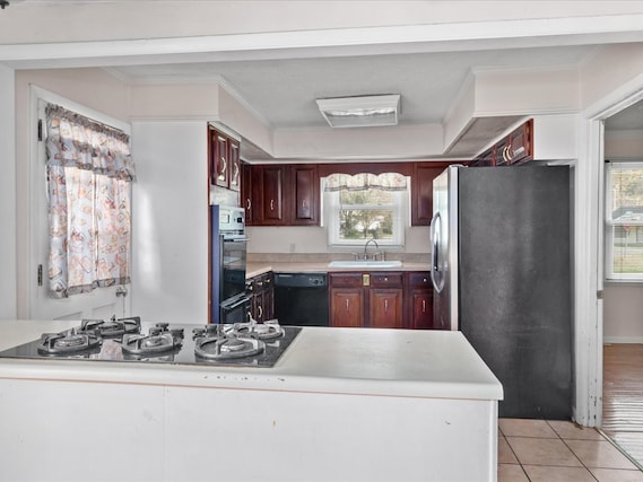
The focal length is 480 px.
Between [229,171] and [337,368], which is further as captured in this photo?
[229,171]

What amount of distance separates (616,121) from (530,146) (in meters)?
2.15

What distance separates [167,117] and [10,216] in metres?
1.48

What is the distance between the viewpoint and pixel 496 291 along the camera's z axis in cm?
325

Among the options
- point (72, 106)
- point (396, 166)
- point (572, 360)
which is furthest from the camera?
point (396, 166)

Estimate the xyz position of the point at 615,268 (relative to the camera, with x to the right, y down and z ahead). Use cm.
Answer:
(315, 29, 516)

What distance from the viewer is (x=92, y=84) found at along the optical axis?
2923 mm

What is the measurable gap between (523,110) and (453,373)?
2.49 m

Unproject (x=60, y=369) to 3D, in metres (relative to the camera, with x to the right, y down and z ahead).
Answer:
(-0.74, 0.37, 1.35)

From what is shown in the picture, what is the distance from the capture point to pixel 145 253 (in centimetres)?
341

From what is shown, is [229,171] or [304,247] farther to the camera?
[304,247]

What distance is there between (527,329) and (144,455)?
2.68 m

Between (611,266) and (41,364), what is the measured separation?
18.0ft

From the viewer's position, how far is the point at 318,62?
10.2 ft

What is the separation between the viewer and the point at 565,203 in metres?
3.20

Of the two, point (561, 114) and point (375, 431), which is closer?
point (375, 431)

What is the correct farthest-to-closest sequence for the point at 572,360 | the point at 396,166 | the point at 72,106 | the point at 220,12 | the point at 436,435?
the point at 396,166, the point at 572,360, the point at 72,106, the point at 220,12, the point at 436,435

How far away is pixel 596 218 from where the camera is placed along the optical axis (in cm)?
307

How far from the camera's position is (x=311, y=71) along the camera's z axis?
3286 millimetres

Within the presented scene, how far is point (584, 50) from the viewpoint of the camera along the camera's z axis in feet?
9.38

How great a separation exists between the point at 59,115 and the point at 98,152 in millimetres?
366

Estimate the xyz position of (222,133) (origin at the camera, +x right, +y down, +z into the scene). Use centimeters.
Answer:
(-75, -81, 361)

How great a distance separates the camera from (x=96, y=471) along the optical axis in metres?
1.35
